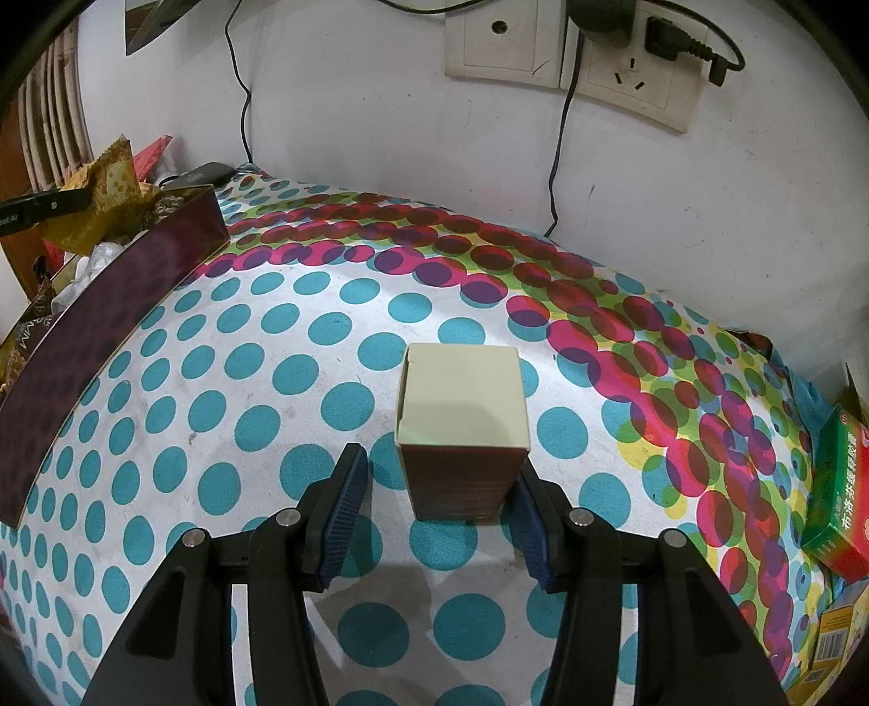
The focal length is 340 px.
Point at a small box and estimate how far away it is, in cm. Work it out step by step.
Pixel: (463, 440)
Endpoints: (395, 432), (528, 432)
Size in pixels = 528 − 395 = 133 px
True size ≈ 2.8 cm
Depth = focal length × true size / size in pixels = 340 × 2.8 / 133 = 7.2 cm
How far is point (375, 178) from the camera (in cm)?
28.2
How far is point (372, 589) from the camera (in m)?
0.096
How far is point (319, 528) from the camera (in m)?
0.073
